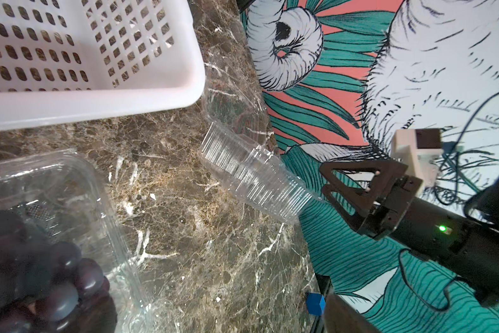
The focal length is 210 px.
Q1. gripper to the white basket near <1, 50> move?? left right up down fwd back
A1. Relative to the gripper's fingertips, the white basket near <1, 50> is positioned 6.5 inches to the left, 3.9 inches up and 5.0 inches forward.

